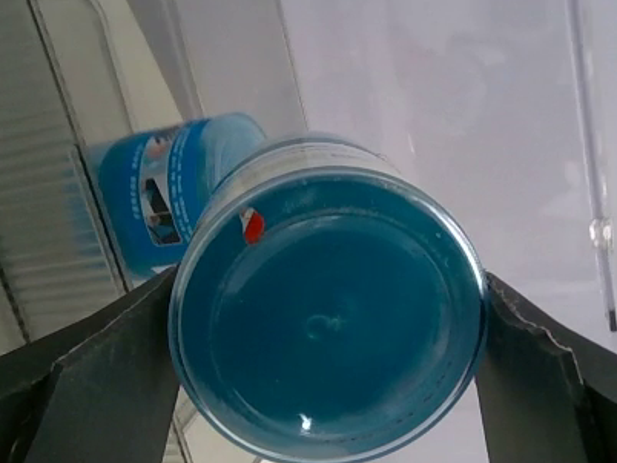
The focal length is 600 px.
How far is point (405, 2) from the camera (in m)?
0.454
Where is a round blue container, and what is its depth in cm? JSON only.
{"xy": [327, 318], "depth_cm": 12.5}
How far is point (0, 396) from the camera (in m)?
0.069
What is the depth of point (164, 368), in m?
0.117
